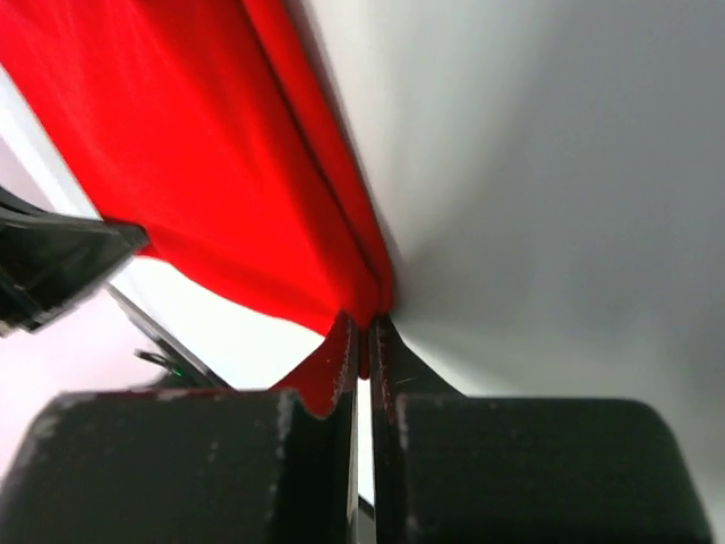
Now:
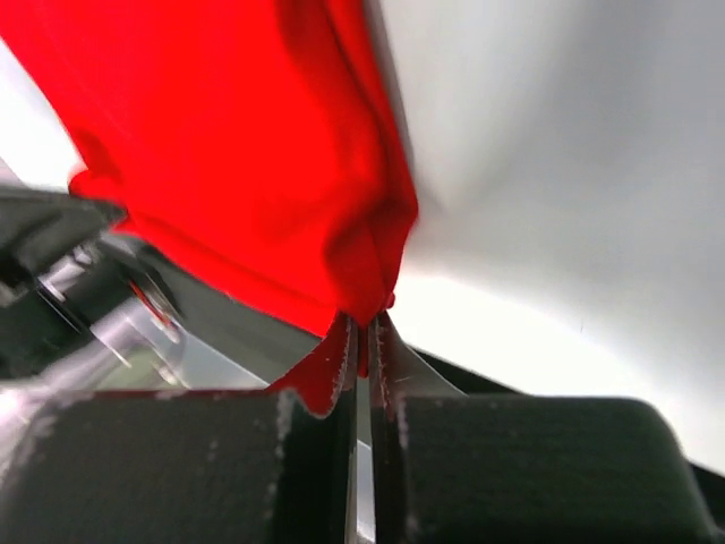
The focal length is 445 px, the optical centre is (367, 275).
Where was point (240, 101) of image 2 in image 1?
hidden
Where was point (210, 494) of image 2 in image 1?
on the gripper
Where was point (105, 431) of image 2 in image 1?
on the gripper
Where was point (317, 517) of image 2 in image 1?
on the gripper
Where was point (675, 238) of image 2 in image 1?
out of view
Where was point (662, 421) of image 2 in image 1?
on the gripper
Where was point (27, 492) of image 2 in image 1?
on the gripper
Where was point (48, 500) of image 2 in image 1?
on the gripper
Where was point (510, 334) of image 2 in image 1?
out of view
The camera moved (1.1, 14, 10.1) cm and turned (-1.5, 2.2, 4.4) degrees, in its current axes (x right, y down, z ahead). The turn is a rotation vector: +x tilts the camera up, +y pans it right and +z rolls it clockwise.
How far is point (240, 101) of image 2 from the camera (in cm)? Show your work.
In image 1: hidden, so can't triangulate
Depth ~ 14.5 cm
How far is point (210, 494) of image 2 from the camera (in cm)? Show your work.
In image 1: it moves with the camera, so can't triangulate
Depth ~ 3.0 cm
